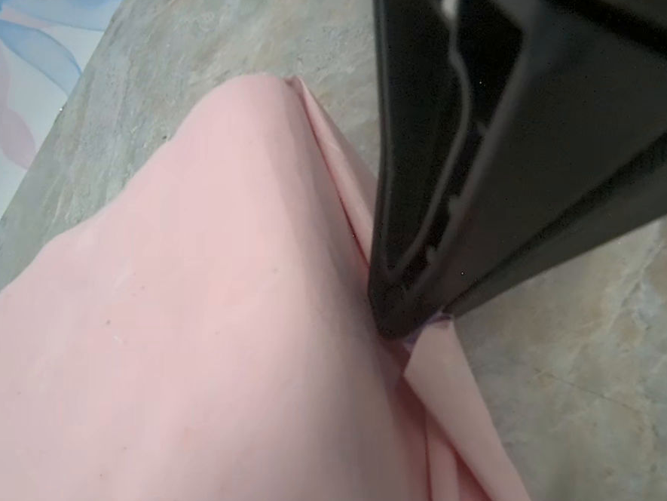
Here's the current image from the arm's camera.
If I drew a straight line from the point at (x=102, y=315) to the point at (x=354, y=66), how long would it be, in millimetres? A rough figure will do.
They're about 152 millimetres apart.

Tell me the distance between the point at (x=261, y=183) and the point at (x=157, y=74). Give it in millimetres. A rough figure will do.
Close to 285 millimetres.

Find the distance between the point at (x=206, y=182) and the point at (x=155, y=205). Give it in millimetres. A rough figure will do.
It comes to 24 millimetres.

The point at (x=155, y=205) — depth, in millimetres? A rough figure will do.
I'd estimate 156 millimetres.

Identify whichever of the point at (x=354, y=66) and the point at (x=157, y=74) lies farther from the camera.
The point at (x=157, y=74) is more distant.

